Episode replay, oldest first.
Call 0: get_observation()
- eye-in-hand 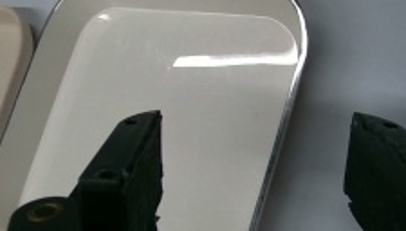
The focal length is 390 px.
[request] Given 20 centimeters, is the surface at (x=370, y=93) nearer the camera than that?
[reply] Yep
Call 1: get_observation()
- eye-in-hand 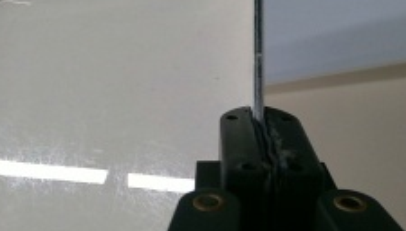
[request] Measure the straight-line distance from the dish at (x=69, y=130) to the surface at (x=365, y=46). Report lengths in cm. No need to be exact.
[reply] Roughly 23 centimeters
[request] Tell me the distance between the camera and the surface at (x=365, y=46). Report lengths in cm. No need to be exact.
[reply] Roughly 30 centimeters
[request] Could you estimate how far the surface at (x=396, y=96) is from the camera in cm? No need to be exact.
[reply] Roughly 26 centimeters
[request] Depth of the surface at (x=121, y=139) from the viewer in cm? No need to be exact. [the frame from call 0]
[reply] Roughly 9 centimeters
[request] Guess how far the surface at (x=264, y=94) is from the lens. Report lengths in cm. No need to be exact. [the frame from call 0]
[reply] Roughly 15 centimeters
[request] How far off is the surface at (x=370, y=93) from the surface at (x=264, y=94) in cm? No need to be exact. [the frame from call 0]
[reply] Roughly 4 centimeters
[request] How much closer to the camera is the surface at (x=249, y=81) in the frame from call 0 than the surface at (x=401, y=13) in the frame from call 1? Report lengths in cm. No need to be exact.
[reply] 13 centimeters
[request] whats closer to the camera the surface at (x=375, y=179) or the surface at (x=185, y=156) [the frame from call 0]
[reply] The surface at (x=375, y=179)
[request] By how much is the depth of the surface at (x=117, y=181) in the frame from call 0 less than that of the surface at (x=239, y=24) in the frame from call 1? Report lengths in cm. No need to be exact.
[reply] 10 centimeters
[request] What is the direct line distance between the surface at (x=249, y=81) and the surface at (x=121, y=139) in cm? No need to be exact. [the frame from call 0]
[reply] Roughly 8 centimeters
